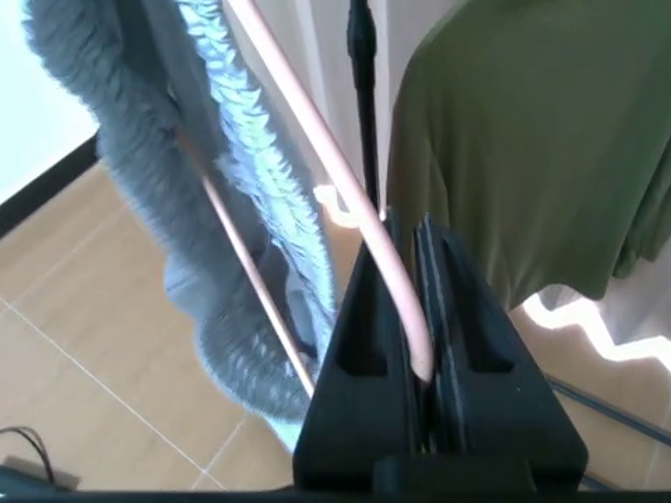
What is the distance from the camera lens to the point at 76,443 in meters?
1.154

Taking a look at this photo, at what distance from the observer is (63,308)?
1.368 m

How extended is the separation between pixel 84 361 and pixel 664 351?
1448 millimetres

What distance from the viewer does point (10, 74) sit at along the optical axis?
152.4 centimetres

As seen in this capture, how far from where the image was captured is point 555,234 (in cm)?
56.0

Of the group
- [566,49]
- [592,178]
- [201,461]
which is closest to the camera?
[566,49]

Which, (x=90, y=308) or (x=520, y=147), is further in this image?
(x=90, y=308)

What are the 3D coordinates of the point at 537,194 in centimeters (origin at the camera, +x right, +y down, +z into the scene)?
(21.8, -6.1, 47.2)

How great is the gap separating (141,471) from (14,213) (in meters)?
1.020

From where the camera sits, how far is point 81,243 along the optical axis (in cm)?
147.6

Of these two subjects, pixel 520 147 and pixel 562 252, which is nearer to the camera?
pixel 520 147

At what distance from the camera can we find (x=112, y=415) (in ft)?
3.863

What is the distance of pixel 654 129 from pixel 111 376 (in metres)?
1.291

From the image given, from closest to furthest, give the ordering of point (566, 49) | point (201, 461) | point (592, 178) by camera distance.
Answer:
point (566, 49)
point (592, 178)
point (201, 461)

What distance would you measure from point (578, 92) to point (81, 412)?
4.261ft

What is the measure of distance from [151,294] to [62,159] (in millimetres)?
712

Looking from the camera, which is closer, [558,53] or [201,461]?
[558,53]

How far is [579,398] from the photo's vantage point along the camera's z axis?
974mm

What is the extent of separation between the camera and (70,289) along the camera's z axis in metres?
1.397

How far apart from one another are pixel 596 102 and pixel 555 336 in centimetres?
80.3

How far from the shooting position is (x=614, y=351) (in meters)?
1.005

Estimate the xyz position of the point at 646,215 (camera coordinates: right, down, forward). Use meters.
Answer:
(0.390, -0.045, 0.533)

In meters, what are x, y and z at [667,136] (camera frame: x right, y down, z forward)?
(0.329, -0.115, 0.419)
